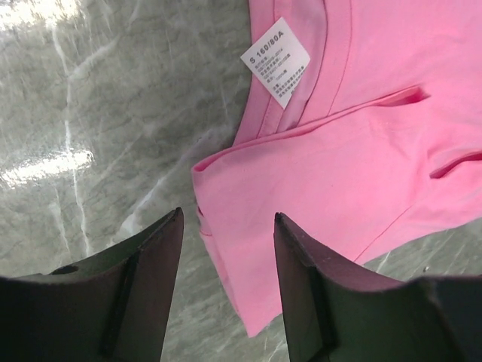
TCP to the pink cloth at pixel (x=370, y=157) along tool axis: 80mm
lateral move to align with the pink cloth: Right 106mm
